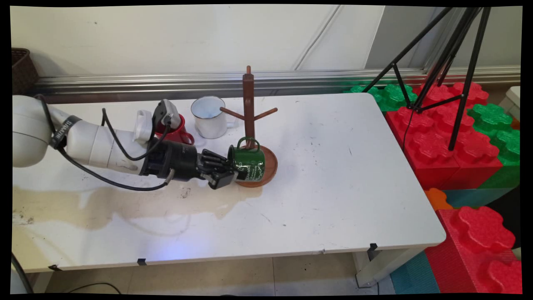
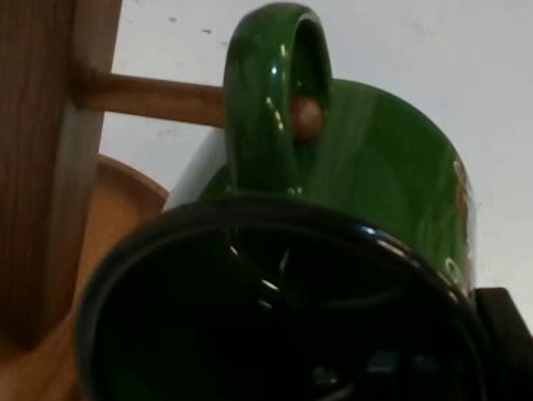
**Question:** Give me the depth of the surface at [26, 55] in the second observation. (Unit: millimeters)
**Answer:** 208

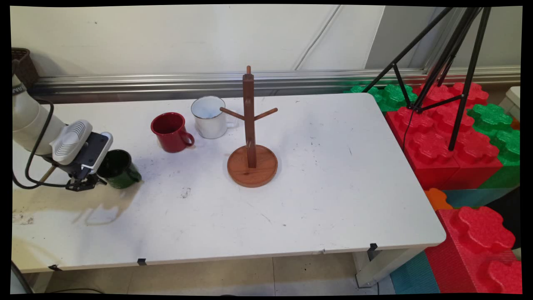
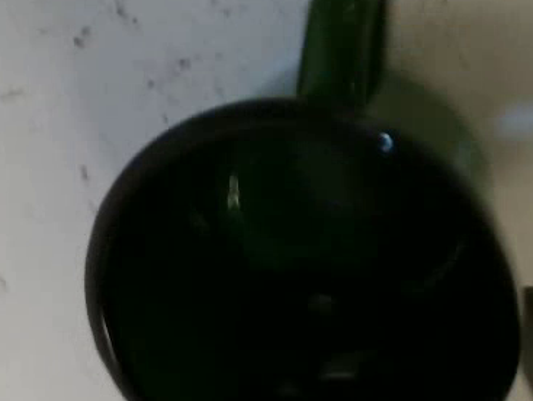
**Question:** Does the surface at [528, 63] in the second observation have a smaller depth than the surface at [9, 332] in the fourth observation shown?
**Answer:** no

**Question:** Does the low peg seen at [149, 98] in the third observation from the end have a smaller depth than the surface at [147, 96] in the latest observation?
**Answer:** yes

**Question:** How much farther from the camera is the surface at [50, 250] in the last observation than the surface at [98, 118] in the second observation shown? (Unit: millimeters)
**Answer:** 48

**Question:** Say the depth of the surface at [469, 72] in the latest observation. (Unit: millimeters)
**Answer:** 227

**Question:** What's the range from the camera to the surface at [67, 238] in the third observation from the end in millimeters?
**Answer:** 273

